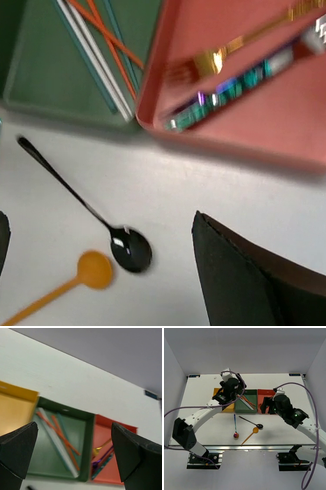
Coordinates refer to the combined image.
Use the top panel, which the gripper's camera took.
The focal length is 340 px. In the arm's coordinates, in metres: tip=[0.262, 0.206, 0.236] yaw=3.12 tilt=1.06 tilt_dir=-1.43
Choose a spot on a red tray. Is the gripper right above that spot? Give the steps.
Red tray: pixel (324, 99)
Going straight down, the gripper lands at: (168, 230)
Error right in the image ≈ 0.149 m
Error up in the image ≈ 0.120 m
Image right, in the arm's axes = (cos(yaw), sin(yaw)) = (cos(3.12), sin(3.12)) = (-1.000, 0.022)
Image up, in the arm's axes = (-sin(yaw), cos(yaw)) = (-0.022, -1.000)
Move = error right * image right + error up * image up = 0.149 * (-1.000, 0.022) + 0.120 * (-0.022, -1.000) = (-0.152, -0.117) m
Goal = tip + move = (0.262, 0.206) + (-0.152, -0.117) = (0.110, 0.089) m
Distance to move = sqrt((-0.152)^2 + (-0.117)^2) = 0.192 m
Lined up (within 0.02 m)? 0.192 >= 0.02, so no
